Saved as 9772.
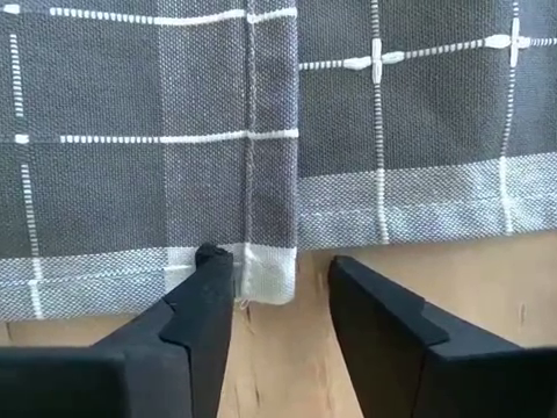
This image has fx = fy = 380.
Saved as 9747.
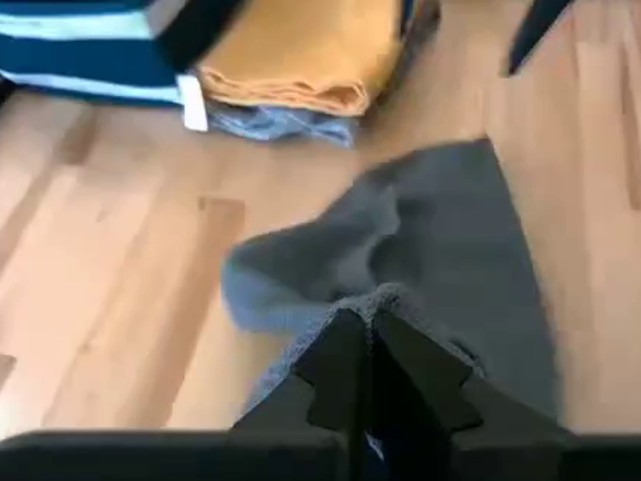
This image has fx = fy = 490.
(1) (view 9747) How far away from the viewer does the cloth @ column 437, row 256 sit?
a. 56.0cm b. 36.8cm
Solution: b.
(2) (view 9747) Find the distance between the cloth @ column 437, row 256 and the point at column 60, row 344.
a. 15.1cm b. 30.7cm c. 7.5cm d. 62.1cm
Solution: b.
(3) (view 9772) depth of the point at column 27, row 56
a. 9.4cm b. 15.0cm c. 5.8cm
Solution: a.
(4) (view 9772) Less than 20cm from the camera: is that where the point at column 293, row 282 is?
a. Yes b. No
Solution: a.
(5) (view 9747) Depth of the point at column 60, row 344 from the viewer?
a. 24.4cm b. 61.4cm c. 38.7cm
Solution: c.
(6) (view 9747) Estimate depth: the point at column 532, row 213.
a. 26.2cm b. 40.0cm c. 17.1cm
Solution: b.
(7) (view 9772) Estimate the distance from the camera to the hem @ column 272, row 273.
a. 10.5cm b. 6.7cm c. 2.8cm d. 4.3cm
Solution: a.
